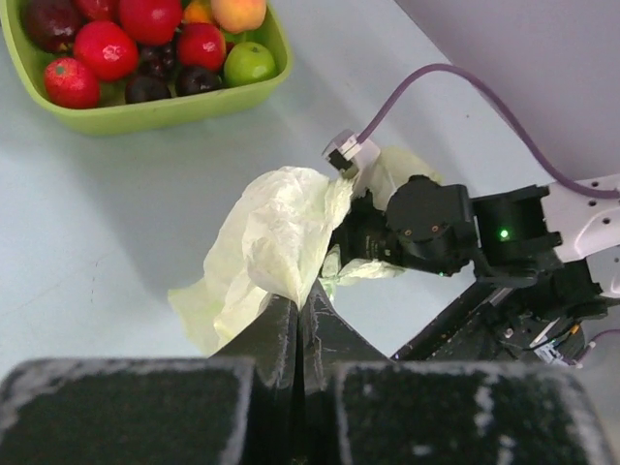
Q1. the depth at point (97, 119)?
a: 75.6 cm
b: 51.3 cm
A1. b

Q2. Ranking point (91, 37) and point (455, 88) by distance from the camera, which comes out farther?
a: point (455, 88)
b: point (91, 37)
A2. a

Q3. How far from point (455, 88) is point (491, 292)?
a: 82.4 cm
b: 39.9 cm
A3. b

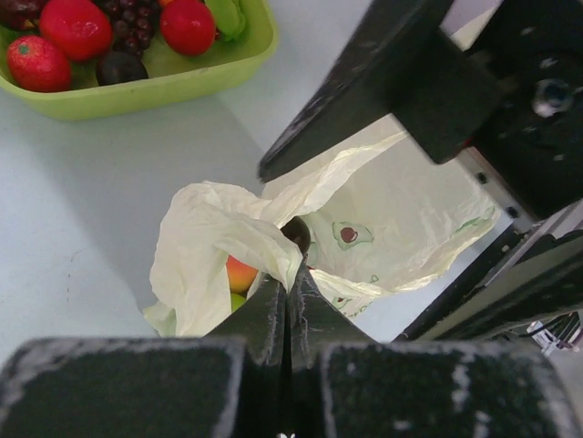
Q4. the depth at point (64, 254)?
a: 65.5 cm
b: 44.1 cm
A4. b

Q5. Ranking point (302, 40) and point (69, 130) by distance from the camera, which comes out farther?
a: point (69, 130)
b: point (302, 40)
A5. b

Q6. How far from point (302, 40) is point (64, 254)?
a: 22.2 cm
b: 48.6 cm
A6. b

